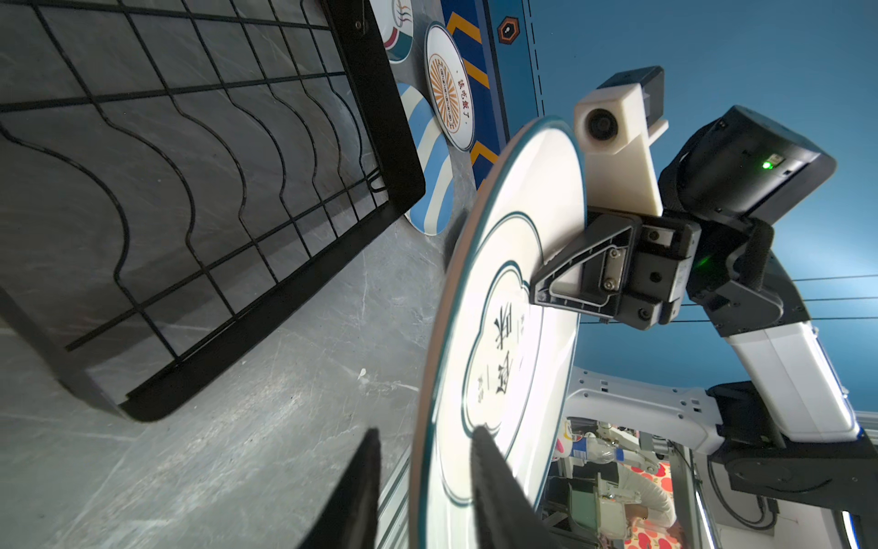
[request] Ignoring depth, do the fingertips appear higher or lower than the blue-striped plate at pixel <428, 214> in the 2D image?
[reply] lower
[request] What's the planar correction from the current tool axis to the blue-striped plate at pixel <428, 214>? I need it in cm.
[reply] right by 0.6, then down by 5.3
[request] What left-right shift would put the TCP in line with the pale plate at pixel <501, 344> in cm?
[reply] right by 3.8
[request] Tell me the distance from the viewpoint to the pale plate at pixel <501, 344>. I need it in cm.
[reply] 15.4
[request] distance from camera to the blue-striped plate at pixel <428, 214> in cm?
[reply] 47.2
